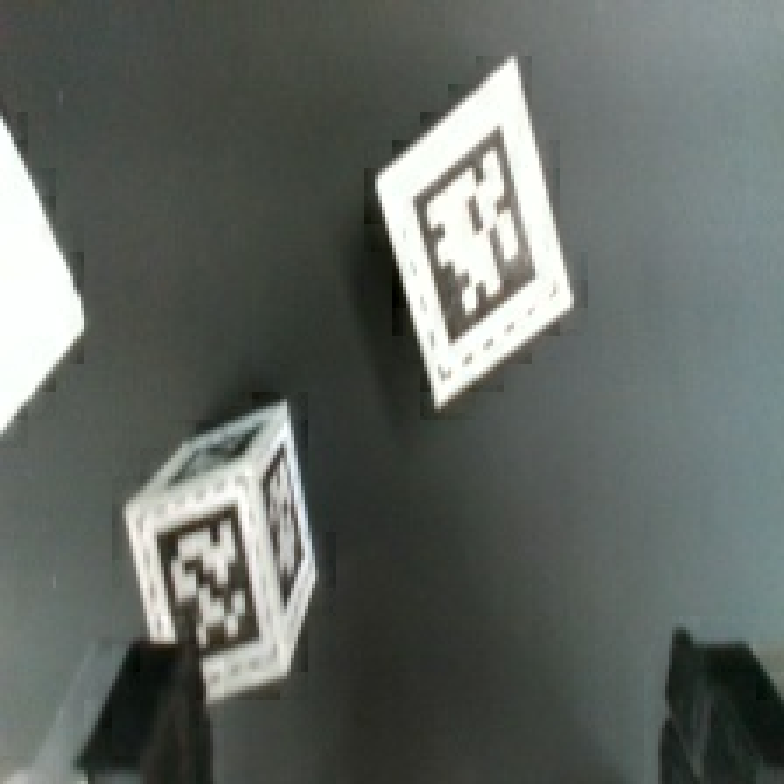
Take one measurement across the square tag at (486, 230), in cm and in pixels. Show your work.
Actual span ≈ 3.1 cm
Opposite edges: (396, 253), (549, 216)
Span in the image = √((549 − 396)² + (253 − 216)²) = 157 px
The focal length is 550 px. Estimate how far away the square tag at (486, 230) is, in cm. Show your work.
Distance from the camera = focal length × actual span ÷ span in the image = 550 × 3.1 ÷ 157 = 10.9 cm
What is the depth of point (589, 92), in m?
0.137
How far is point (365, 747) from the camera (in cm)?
16.5
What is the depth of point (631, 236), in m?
0.140
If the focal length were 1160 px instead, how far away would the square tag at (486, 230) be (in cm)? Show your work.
Distance from the camera = focal length × actual span ÷ span in the image = 1160 × 3.1 ÷ 157 = 22.9 cm
